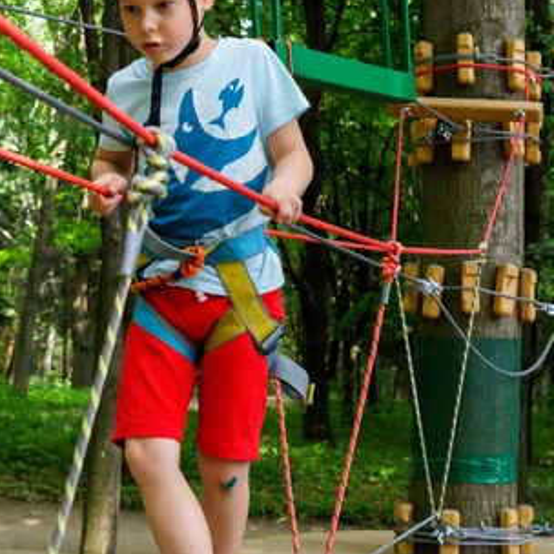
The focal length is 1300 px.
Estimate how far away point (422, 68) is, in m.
4.457
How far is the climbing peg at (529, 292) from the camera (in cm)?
439.5
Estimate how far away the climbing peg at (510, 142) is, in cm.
433.6
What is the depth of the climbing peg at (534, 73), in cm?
444.5
